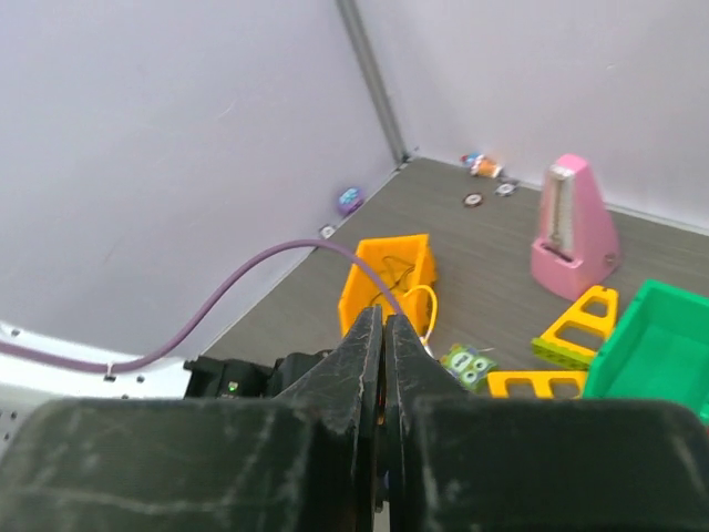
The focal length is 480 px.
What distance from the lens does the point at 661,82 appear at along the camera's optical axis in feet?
1.94

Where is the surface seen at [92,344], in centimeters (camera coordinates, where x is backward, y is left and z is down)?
(-82.0, 42.9, 12.9)

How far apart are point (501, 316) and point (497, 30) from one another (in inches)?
17.26

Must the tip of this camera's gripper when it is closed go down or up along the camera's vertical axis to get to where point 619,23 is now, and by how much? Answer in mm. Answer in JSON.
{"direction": "up", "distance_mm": 327}

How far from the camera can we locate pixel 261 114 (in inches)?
34.25

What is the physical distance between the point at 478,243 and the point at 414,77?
358 millimetres

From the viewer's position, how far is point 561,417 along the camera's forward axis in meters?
0.03

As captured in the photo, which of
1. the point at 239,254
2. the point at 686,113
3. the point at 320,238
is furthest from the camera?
the point at 320,238

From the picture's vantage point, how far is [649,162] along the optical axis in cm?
67.6

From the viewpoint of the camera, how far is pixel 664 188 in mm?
688

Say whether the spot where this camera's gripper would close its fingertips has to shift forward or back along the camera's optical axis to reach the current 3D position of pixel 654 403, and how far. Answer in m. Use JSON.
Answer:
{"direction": "back", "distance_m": 0.116}

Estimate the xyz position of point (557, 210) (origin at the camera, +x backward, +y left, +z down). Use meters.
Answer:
(-0.612, -0.269, -0.074)

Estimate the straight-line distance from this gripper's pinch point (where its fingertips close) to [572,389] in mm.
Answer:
524

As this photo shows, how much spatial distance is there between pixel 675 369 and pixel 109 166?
0.82m

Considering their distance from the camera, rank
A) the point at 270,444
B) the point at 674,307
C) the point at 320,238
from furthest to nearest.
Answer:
the point at 320,238
the point at 674,307
the point at 270,444

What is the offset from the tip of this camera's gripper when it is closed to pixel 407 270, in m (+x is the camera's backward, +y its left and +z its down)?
(-0.640, -0.079, -0.009)

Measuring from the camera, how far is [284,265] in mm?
1010

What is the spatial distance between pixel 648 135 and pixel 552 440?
30.20 inches

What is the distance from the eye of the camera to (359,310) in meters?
0.76

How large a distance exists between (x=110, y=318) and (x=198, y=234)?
0.20m

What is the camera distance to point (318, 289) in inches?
34.76

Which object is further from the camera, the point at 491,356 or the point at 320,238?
the point at 320,238

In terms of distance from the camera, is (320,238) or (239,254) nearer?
(239,254)

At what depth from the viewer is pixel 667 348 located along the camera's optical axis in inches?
22.29

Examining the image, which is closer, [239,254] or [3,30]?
[3,30]

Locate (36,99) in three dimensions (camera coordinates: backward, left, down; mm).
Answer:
(-660, 417, -219)

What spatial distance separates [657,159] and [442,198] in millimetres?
381
